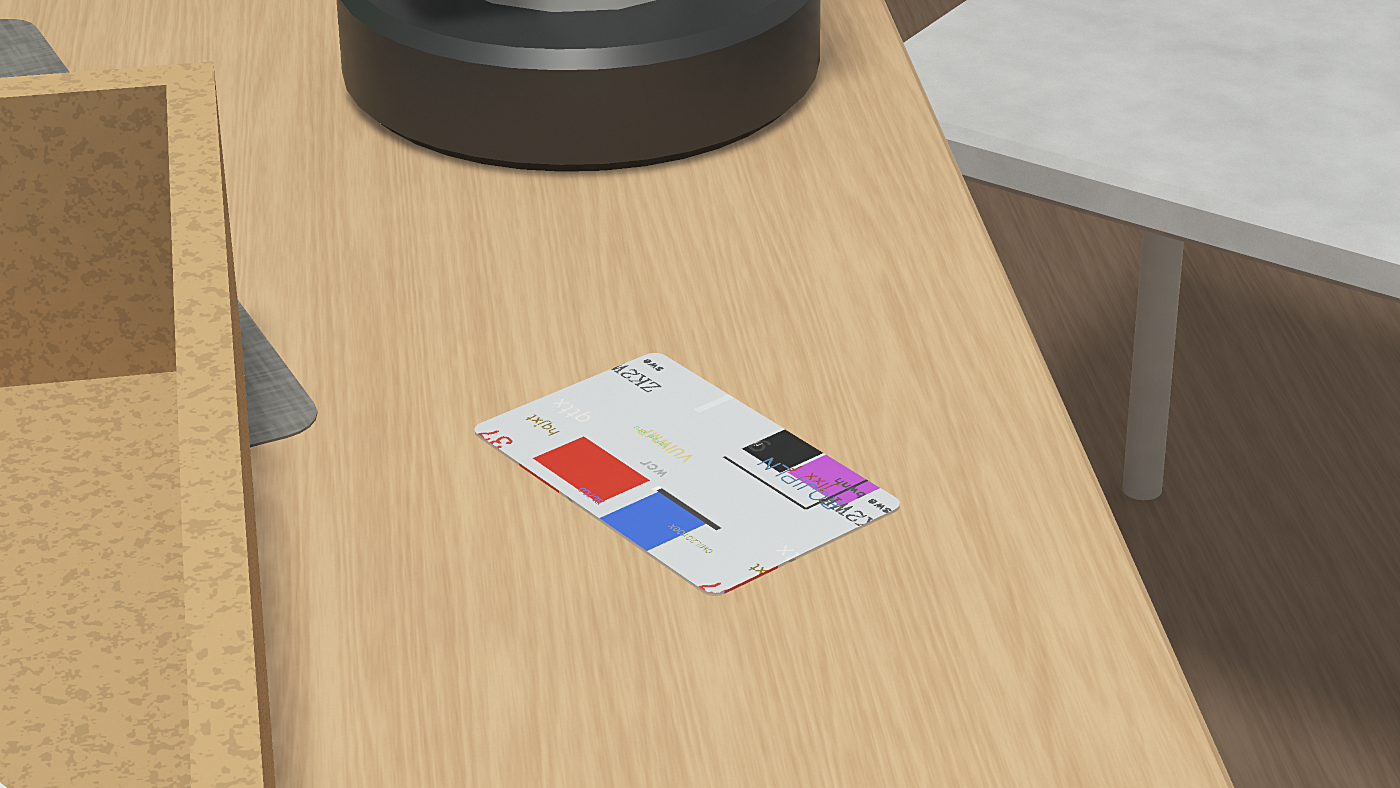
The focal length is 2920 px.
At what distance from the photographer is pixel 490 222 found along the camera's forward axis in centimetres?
74.2

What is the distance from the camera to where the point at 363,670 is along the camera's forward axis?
57.8 centimetres

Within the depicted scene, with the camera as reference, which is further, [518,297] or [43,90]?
[518,297]

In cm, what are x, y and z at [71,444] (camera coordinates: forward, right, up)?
(64.5, -13.9, -1.1)

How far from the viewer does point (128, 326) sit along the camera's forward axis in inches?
26.13

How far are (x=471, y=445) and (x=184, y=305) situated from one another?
0.113 m

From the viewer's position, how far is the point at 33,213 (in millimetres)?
646

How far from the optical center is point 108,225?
2.133 feet

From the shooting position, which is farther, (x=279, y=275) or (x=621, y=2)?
(x=621, y=2)

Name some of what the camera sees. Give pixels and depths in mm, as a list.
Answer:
- card (687, 472): 638 mm

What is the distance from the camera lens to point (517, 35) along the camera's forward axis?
75.6 centimetres

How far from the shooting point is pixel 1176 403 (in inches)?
85.84

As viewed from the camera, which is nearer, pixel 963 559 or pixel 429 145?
pixel 963 559

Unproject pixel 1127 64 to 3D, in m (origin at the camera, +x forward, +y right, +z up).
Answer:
(1.602, 0.235, 0.181)

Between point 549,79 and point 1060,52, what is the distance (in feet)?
2.974

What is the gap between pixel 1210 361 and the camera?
2.233 meters

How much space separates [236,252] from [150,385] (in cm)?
7.2

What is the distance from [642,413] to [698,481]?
1.23 inches
